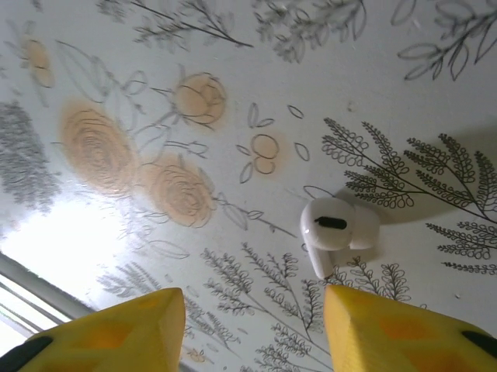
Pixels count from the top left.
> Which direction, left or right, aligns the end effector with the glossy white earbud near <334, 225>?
Right
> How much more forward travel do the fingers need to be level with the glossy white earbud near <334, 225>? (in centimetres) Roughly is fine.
~1 centimetre
